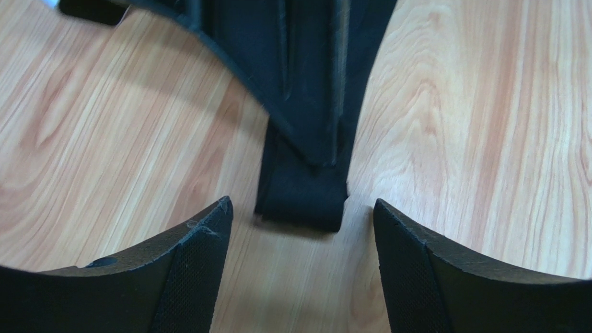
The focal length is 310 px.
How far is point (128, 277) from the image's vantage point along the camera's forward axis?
0.06 metres

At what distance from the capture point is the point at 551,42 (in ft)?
0.59

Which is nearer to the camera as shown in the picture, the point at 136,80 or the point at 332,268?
the point at 332,268

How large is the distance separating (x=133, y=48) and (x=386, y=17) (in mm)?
153

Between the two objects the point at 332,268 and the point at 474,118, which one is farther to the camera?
the point at 474,118

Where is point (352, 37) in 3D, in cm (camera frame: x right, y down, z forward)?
(3.3, -7.5, 18.1)

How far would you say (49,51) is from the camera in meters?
0.19

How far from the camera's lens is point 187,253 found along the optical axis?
95 mm

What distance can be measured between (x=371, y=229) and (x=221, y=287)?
76mm

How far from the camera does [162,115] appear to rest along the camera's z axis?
0.564 feet

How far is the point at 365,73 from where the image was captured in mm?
176

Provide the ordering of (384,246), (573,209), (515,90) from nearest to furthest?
(384,246) < (573,209) < (515,90)

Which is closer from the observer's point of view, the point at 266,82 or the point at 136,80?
the point at 266,82

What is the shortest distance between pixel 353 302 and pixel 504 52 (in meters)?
0.17

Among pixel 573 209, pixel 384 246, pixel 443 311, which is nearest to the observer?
pixel 443 311

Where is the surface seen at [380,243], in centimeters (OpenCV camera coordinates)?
(3.7, 3.4, 13.7)

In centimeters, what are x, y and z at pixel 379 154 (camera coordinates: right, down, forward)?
(4.4, -0.6, 16.2)

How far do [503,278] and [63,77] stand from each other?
0.23 metres

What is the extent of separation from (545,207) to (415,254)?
0.10 meters

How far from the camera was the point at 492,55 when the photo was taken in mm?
179

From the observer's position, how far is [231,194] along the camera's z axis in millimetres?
157

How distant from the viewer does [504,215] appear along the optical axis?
0.494 feet

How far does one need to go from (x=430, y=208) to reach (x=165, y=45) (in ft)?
0.57
